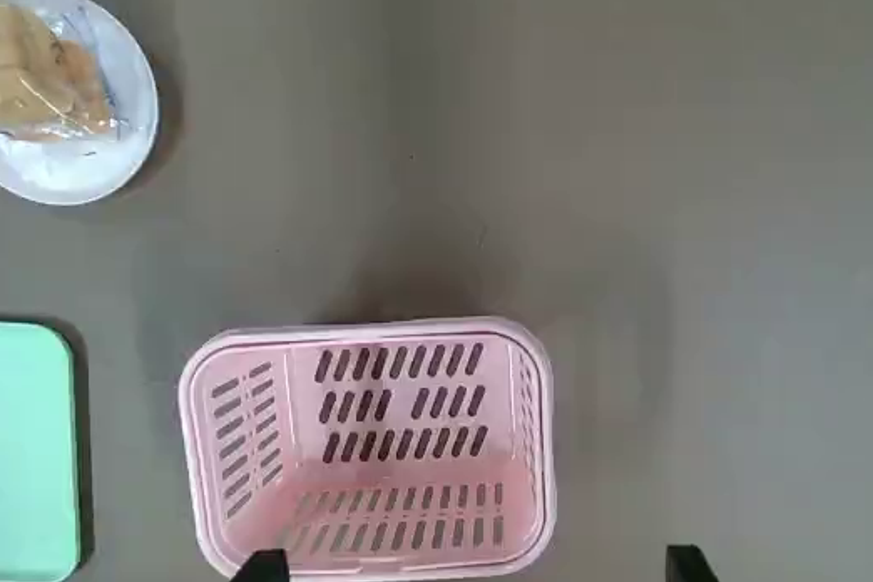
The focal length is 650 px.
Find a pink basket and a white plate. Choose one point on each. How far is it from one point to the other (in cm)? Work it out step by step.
Pink basket: at (380, 450), depth ≈ 63.6 cm
White plate: at (69, 171), depth ≈ 59.1 cm
Offset in the image plane ≈ 38.4 cm
Depth offset = 63.6 - 59.1 = 4.5 cm
Total distance = √(offset in the image plane² + depth offset²) = √(38.4² + 4.5²) = 38.7 cm
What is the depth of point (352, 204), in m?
0.602
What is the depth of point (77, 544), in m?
0.642
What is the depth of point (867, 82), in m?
0.586
